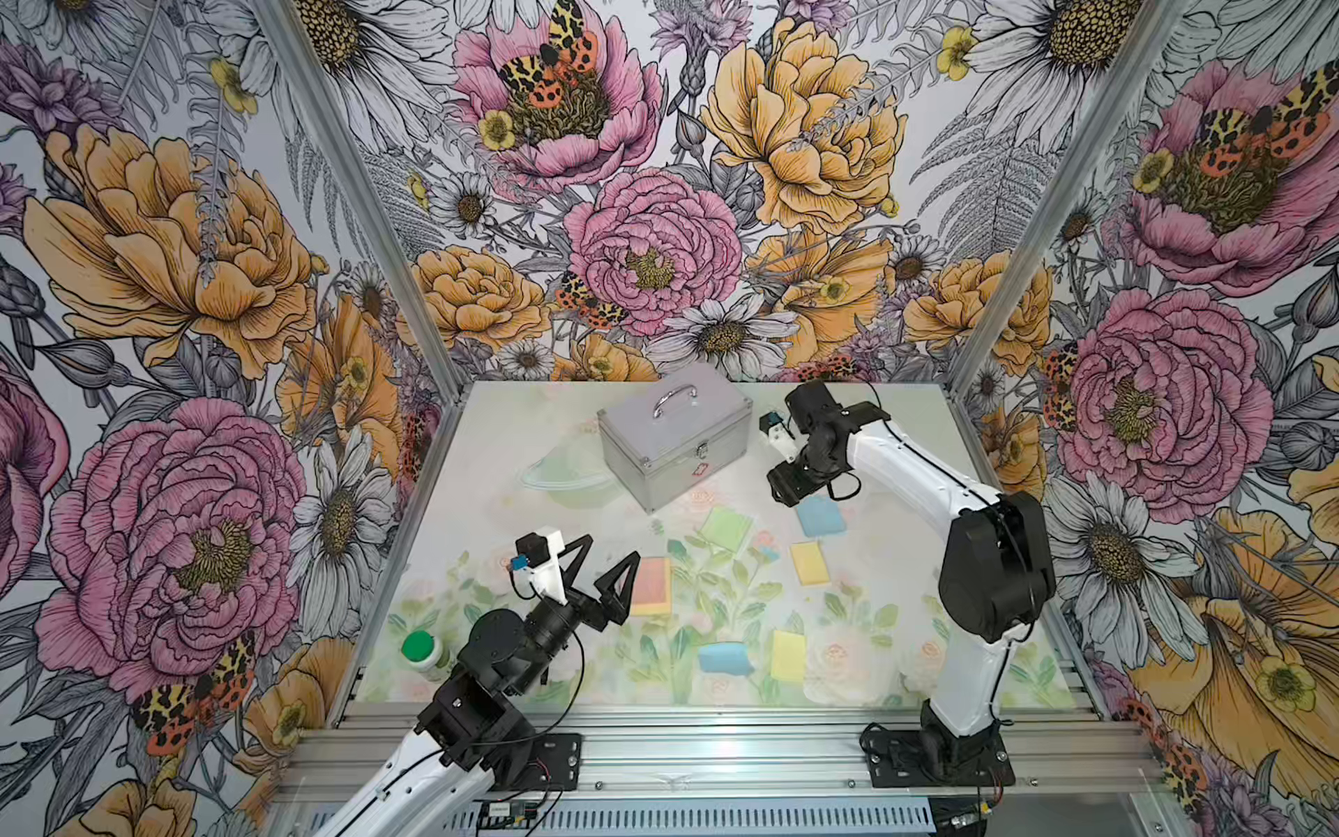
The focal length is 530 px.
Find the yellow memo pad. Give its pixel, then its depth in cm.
(789, 660), 85.1 cm
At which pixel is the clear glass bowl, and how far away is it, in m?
(579, 474), 1.080 m
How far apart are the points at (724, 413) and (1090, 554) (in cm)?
65.5
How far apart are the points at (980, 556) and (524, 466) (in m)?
0.86
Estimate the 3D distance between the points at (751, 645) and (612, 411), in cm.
47.1
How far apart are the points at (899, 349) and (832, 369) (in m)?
0.15
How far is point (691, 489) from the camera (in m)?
1.06
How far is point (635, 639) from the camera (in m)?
0.87
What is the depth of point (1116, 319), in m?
0.82
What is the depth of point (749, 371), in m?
1.26
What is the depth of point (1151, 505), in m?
0.76
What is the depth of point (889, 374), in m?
1.27
